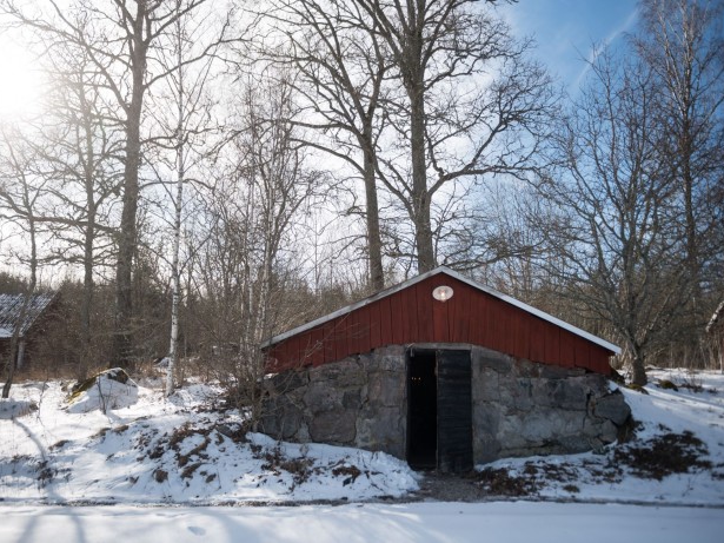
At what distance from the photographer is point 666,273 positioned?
10.9 metres

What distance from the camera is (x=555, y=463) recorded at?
8.09 metres

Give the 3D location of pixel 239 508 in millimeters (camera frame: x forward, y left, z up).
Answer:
(5974, 1566, -3025)

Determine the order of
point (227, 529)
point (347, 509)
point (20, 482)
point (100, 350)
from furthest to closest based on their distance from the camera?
point (100, 350)
point (20, 482)
point (347, 509)
point (227, 529)

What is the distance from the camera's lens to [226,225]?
8864mm

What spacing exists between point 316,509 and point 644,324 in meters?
8.95

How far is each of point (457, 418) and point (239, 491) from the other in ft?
12.8

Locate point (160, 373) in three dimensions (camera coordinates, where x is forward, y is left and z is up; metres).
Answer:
(14.34, 6.18, -3.14)

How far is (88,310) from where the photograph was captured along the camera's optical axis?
1514cm

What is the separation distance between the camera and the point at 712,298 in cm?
1141

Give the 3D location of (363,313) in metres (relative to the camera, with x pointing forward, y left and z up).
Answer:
(8.58, -0.02, -0.78)

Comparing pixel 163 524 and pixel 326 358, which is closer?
pixel 163 524

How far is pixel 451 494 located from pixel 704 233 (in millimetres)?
8189

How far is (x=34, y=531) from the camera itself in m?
4.82

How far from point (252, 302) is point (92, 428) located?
12.4 ft

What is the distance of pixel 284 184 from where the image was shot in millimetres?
9545

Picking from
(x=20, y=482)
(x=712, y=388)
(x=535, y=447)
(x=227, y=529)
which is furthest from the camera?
(x=712, y=388)

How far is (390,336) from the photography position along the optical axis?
8.54 m

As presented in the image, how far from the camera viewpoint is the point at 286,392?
8537 mm

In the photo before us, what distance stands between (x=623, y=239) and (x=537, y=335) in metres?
4.06

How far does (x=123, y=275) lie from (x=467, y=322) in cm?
944

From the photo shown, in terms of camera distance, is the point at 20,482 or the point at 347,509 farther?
the point at 20,482

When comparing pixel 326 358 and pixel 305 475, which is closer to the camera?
pixel 305 475
